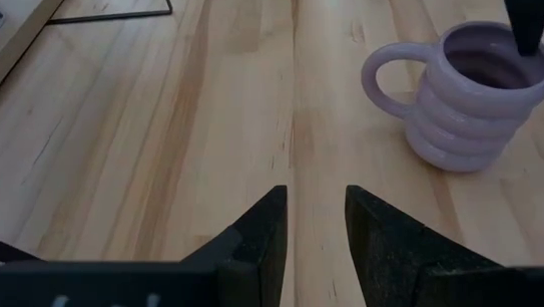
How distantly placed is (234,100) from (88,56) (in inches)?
9.24

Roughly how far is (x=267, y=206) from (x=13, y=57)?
0.25 m

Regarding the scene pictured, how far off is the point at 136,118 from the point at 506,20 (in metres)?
0.48

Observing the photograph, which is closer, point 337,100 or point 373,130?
point 373,130

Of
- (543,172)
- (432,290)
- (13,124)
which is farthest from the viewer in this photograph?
(13,124)

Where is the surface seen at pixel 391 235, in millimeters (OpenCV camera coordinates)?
(26, 18, 69)

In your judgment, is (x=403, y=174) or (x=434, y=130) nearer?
(x=434, y=130)

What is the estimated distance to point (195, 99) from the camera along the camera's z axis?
0.38 metres

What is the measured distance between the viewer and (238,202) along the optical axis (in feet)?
0.98

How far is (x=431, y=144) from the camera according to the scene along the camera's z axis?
0.877ft

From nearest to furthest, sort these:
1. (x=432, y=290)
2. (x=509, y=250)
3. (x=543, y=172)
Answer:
(x=432, y=290) → (x=509, y=250) → (x=543, y=172)

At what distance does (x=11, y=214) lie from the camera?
32.2cm

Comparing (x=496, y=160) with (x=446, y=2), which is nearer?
(x=496, y=160)

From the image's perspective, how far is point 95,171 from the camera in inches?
13.37

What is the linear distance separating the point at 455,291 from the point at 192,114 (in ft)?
1.14

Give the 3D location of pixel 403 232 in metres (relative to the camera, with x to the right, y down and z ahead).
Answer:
(0.029, 0.017, 0.071)

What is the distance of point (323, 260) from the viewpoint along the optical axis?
0.26m

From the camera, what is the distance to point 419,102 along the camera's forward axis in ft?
0.86

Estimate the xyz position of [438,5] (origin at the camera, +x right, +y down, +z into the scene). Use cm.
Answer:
(23.1, -20.5, 42.9)

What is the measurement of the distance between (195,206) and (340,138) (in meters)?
0.15

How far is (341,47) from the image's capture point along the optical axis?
403 millimetres

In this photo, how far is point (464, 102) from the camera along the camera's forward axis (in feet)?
0.72

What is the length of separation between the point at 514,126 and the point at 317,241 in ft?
0.57
